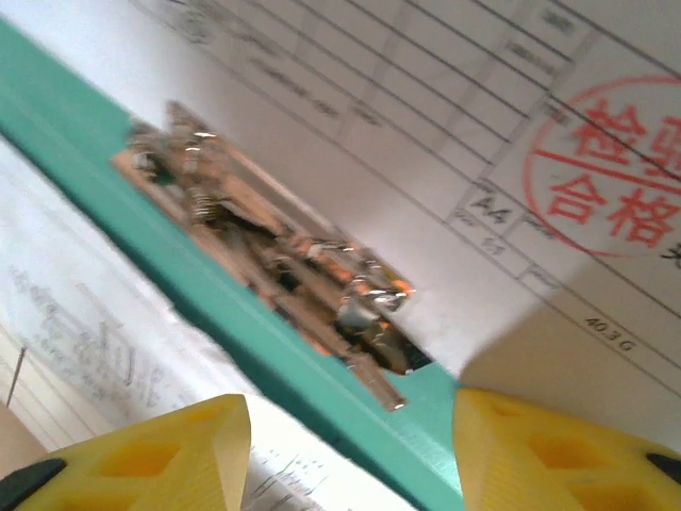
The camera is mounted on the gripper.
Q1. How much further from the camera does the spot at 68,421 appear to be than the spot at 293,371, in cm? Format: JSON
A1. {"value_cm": 25.1}

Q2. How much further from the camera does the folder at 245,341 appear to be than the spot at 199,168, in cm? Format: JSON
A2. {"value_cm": 2.9}

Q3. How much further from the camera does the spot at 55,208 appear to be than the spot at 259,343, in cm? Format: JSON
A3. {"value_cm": 3.0}

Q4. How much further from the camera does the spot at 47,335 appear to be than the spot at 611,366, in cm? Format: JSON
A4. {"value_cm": 19.5}

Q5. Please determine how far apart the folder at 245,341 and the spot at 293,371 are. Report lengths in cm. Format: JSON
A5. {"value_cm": 2.0}

